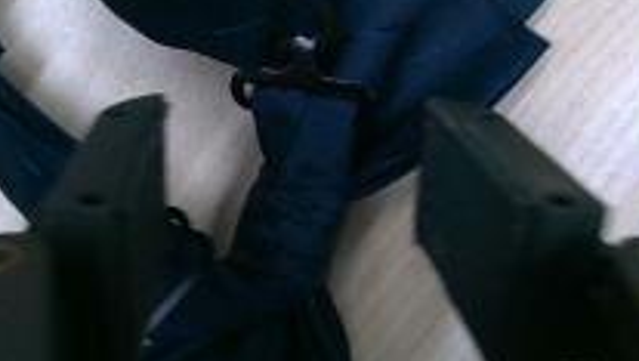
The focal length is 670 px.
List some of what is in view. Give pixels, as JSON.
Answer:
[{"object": "dark navy fabric bow tie", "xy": [291, 26]}]

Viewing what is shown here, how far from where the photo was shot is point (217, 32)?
0.103 m

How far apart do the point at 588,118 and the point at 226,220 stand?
0.067 m

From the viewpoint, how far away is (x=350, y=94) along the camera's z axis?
0.332 feet

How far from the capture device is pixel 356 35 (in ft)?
0.343

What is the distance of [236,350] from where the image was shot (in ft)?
0.361

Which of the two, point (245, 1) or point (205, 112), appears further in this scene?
point (205, 112)

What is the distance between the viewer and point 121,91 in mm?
124

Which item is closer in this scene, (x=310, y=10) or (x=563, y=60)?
(x=310, y=10)

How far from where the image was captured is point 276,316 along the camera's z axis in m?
0.107

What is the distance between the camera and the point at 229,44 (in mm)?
103

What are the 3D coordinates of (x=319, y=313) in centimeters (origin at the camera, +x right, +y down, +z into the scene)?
(0.0, 2.1, 10.9)

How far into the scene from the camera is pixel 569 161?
4.92 inches

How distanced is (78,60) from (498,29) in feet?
0.249

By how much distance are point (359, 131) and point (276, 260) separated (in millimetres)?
24

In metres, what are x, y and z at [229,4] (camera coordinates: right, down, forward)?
(-0.014, -0.027, 0.100)
